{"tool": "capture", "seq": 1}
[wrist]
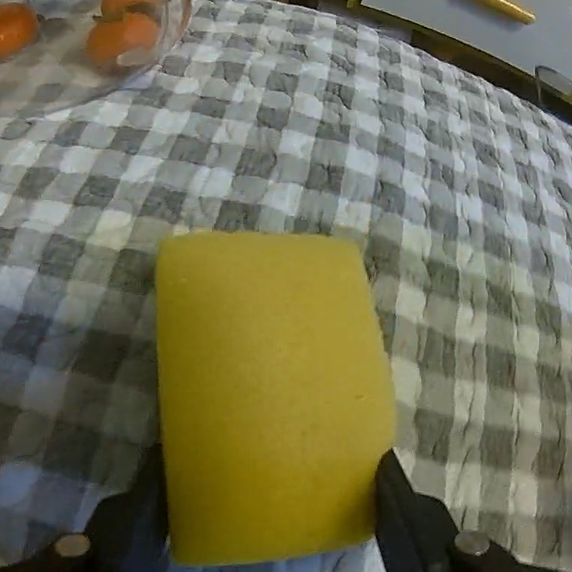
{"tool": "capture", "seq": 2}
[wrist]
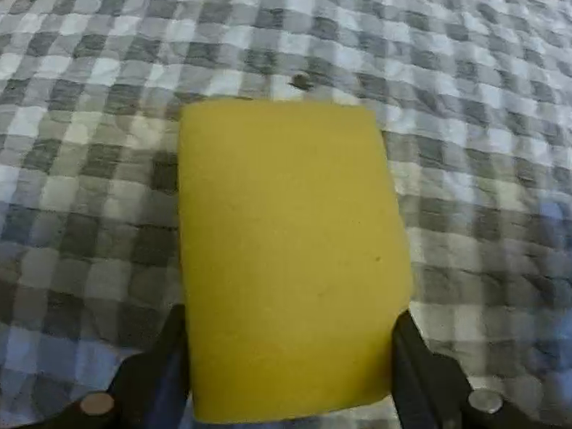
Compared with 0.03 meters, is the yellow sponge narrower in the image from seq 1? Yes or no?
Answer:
No
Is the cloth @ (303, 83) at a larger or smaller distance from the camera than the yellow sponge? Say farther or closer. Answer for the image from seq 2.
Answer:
Farther
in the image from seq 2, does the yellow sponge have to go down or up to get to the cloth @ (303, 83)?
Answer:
Up
